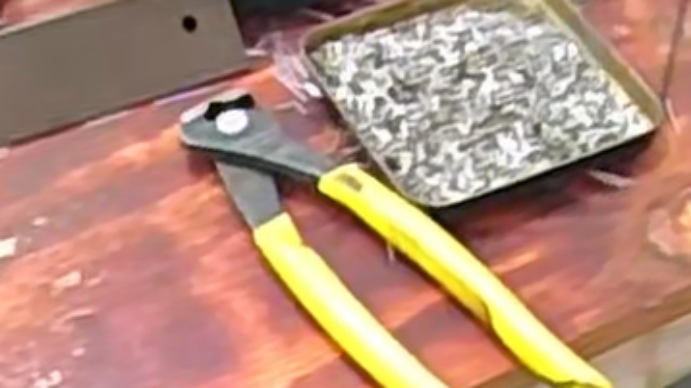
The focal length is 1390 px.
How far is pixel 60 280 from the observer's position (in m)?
0.426

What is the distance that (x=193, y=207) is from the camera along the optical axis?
1.463 ft

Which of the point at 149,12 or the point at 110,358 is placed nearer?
the point at 110,358

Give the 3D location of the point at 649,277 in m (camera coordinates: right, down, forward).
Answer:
(0.093, 0.025, 0.419)

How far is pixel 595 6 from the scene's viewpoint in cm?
50.7

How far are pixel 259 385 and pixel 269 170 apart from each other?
79mm

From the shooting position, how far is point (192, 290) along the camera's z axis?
0.423 m

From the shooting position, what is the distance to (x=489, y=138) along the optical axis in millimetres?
458

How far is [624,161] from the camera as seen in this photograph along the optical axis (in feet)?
1.487

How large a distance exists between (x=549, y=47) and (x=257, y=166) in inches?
4.51

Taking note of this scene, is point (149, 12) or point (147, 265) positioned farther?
point (149, 12)

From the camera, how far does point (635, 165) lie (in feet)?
1.482

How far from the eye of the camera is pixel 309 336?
408mm

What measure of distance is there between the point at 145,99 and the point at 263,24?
5.1 centimetres

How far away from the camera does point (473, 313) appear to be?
406mm

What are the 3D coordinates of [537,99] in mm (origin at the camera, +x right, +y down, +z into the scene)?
(65, -32, 470)

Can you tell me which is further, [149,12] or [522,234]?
[149,12]

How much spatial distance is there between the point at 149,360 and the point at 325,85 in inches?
4.71

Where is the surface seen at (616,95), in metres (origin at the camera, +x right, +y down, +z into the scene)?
(0.092, -0.034, 0.468)

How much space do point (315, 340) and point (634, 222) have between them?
4.31 inches
